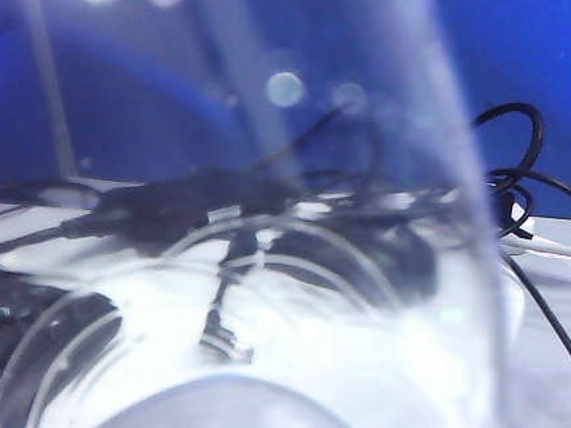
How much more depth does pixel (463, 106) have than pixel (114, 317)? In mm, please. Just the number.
171
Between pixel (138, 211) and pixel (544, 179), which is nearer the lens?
pixel (544, 179)
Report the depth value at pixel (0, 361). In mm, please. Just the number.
268
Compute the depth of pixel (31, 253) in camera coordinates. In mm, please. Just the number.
374
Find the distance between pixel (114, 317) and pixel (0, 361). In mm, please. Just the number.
59
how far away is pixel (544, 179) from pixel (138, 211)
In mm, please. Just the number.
250
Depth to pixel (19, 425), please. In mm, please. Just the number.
249
